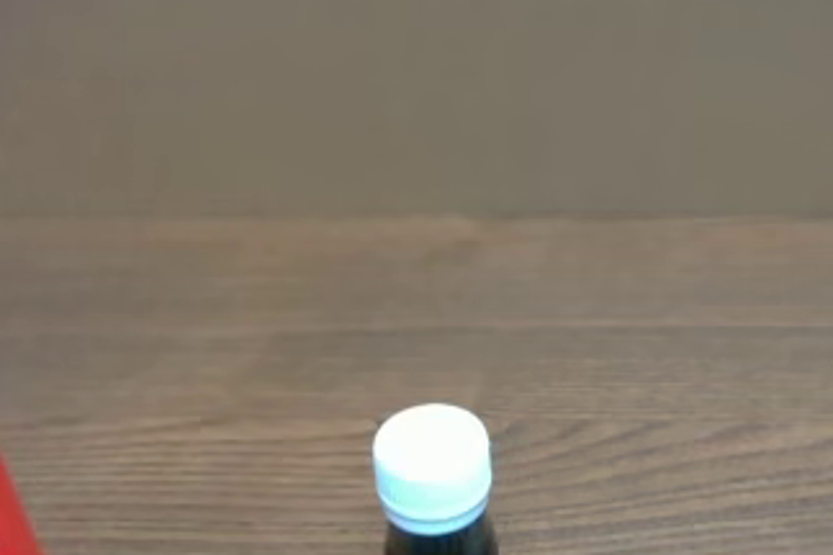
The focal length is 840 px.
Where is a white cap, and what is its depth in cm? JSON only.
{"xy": [435, 438], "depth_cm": 21.5}
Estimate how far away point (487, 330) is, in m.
0.475
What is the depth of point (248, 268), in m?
0.547
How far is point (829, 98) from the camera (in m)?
0.568
